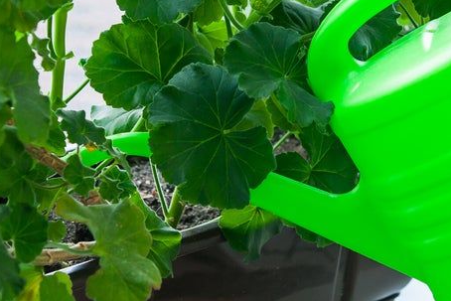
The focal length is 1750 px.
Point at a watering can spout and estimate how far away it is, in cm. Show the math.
Pixel: (284, 199)
Endpoints: (82, 151), (391, 258)
Apparent size = √((391 - 82)² + (258 - 151)²) = 327 px
Real size ≈ 18.0 cm
Distance = focal length · real size / apparent size = 1750 · 18.0 / 327 = 96.3 cm
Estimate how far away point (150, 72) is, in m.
0.982
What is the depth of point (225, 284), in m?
1.052
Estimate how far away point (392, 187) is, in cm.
90.1
